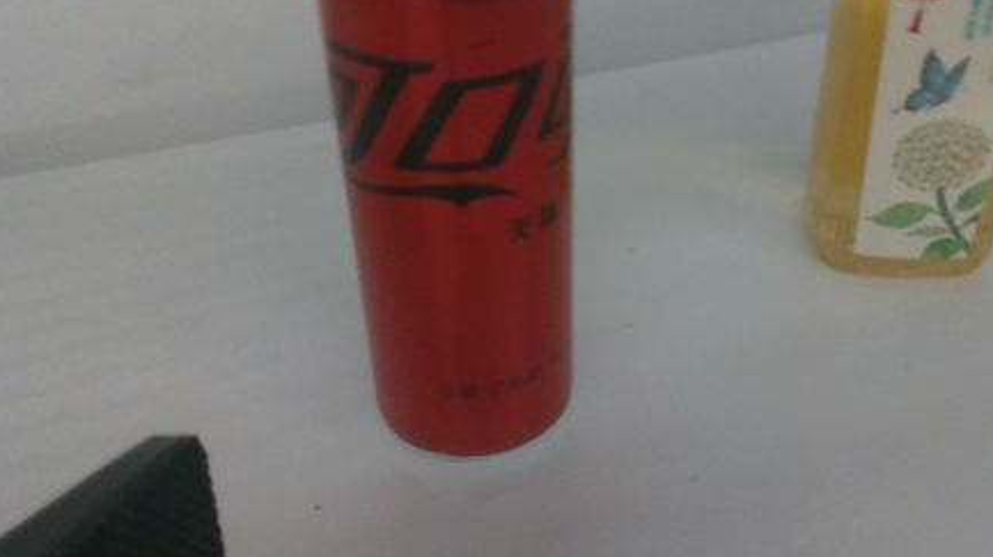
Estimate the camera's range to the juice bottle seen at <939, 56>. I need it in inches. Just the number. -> 11.9
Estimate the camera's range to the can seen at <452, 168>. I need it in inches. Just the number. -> 9.1
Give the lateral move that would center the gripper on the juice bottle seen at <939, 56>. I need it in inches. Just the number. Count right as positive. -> 4.0
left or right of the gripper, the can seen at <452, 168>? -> left
